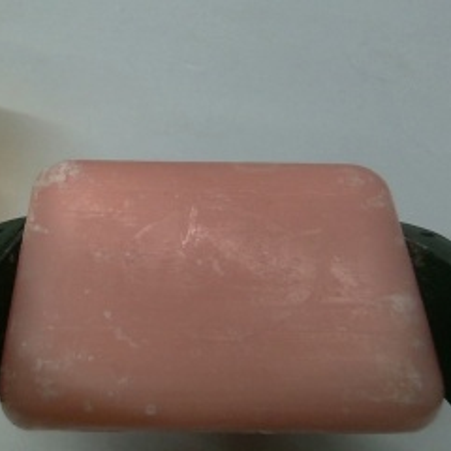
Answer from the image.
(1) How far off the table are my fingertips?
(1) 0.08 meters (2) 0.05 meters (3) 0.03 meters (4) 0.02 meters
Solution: (3) 0.03 meters
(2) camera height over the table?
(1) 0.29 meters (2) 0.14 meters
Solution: (2) 0.14 meters
